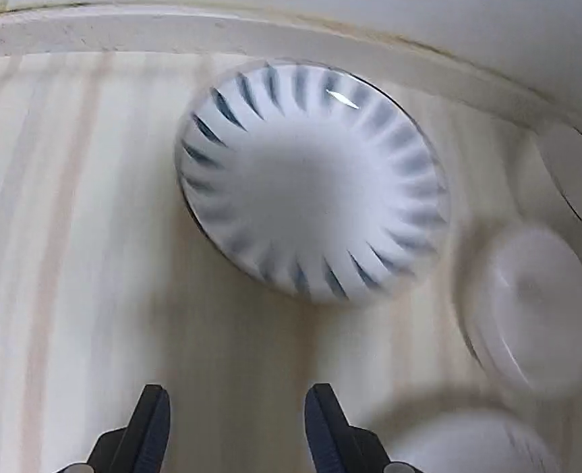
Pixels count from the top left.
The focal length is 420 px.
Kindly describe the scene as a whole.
A pale surface with faint brownish stripes holds a white dish decorated with blue marks around its rim, and further whitish dishware is partly visible along the right side and at the lower right. Two dark gripper fingers extend into view from the bottom edge. The image is somewhat blurred.

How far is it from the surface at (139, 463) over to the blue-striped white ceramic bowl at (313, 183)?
Approx. 254 millimeters.

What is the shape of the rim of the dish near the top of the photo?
Round

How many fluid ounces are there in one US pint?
16 US fluid ounces

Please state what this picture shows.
The picture shows a white dish with blue stripes around its rim on a pale, striped surface, with other whitish dishware nearby and two dark gripper fingers at the bottom edge.

